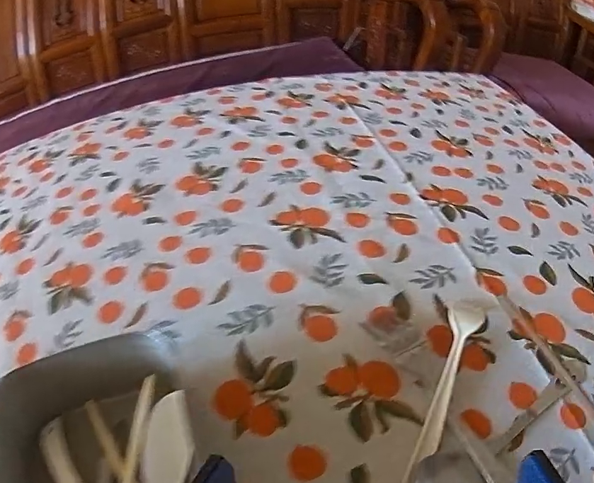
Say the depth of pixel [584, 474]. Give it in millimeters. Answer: The depth is 187 mm.
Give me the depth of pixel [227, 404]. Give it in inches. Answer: It's 10 in away.
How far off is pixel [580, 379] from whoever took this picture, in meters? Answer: Its depth is about 0.24 m.
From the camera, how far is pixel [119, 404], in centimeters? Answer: Estimated at 24 cm.
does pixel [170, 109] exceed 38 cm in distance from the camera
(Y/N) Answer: Y
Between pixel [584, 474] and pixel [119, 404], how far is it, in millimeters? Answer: It's about 289 mm.
